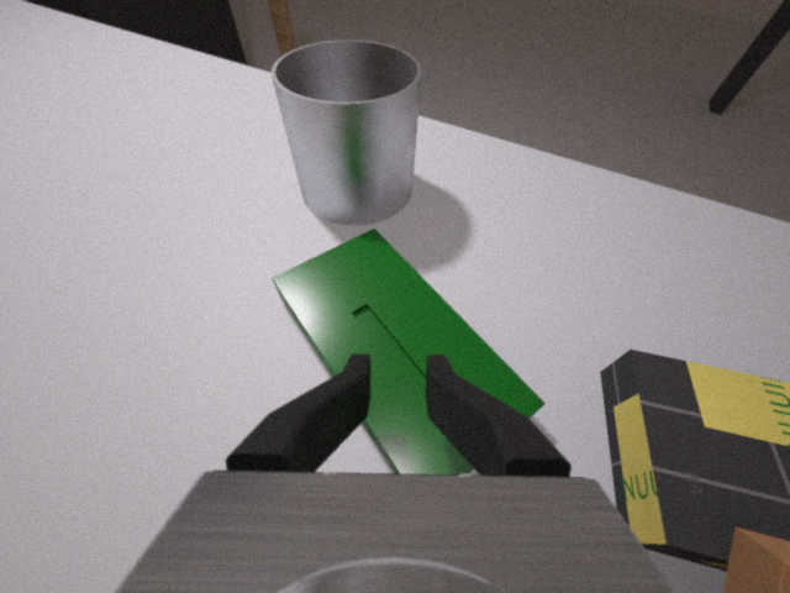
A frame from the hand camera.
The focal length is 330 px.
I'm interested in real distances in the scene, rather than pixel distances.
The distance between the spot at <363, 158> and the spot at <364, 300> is 0.103 metres.
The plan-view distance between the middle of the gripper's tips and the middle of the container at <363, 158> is 0.211 metres.
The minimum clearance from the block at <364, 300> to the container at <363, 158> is 0.028 metres.
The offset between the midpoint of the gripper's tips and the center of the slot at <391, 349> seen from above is 0.028 metres.
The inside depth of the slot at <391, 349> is 0.003 metres.
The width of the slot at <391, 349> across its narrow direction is 0.012 metres.
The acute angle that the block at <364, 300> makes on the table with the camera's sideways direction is 54°.
